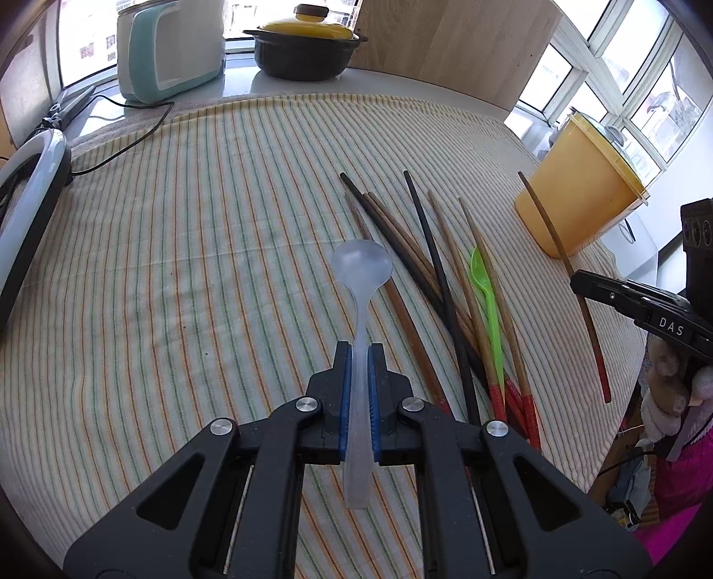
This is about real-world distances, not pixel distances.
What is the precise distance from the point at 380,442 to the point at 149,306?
0.452 feet

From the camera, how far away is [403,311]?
0.538 feet

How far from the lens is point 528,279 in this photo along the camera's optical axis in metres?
0.221

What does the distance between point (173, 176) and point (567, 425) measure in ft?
1.244

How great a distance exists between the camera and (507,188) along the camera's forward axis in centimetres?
29.6

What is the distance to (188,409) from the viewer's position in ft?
0.344

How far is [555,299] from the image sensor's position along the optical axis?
0.222 meters

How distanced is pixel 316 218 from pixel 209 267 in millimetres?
78

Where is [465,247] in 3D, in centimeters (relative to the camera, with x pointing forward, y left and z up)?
(21.3, -8.9, 2.9)

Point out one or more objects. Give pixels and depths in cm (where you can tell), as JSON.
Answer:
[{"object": "striped cloth", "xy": [187, 250], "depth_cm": 14.4}, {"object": "clear plastic spoon", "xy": [362, 285]}]

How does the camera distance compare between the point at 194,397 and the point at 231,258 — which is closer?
the point at 194,397

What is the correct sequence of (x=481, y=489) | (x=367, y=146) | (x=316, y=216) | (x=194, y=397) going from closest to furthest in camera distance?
(x=481, y=489)
(x=194, y=397)
(x=316, y=216)
(x=367, y=146)

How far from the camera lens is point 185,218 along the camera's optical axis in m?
0.154

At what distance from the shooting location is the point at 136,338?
11.1cm

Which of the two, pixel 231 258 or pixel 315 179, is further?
pixel 315 179

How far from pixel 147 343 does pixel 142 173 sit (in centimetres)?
14.5

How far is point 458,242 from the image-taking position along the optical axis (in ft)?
0.701

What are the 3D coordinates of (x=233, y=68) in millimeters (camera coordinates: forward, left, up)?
(301, 194, 337)
